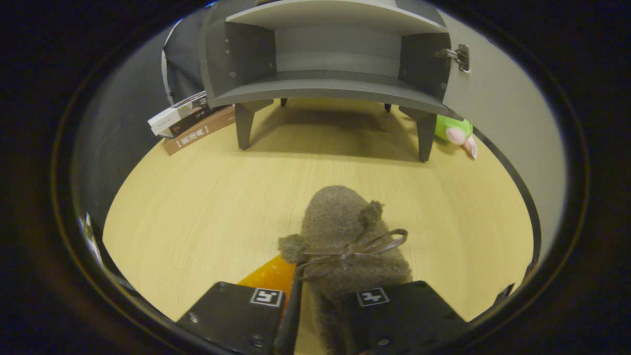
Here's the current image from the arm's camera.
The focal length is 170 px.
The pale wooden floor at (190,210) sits 7.8 inches from the camera.
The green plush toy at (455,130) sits 10.4 inches from the camera.
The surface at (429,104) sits 6.7 inches from the camera.
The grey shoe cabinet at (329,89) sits 7.3 inches from the camera.
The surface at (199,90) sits 21.6 inches from the camera.
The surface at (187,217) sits 7.4 inches from the camera.
